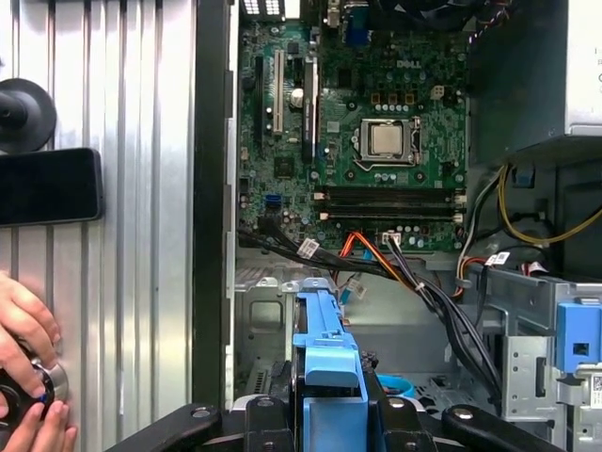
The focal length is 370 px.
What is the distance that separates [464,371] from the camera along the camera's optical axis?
1.307 ft

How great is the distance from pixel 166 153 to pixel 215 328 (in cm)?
24.6

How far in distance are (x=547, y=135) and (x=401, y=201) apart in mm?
148

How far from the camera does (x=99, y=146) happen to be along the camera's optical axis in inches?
16.24

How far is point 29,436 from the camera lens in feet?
1.25

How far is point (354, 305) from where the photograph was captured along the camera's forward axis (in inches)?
16.58

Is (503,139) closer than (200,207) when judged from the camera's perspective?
No

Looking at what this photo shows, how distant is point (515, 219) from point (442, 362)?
0.18 metres

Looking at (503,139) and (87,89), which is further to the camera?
(87,89)

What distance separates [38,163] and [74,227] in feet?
0.26

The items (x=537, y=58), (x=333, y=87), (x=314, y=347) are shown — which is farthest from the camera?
(x=333, y=87)

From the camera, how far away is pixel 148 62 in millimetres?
414

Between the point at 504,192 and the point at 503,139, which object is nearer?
the point at 503,139

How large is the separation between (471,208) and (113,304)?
1.360 feet

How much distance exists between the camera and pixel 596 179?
1.161 ft

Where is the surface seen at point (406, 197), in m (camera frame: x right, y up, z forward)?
(0.113, 0.035, 0.396)

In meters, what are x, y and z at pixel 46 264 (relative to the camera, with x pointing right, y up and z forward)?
(-0.287, -0.038, 0.414)

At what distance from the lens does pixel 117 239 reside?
41.5 cm

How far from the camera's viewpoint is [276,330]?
416 millimetres

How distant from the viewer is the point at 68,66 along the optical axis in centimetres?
41.3

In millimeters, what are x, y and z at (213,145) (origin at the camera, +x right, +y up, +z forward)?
(-57, 55, 242)

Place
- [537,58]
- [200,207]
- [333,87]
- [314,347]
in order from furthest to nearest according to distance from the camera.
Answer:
[333,87]
[537,58]
[200,207]
[314,347]

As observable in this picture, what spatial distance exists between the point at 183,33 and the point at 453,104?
12.19 inches
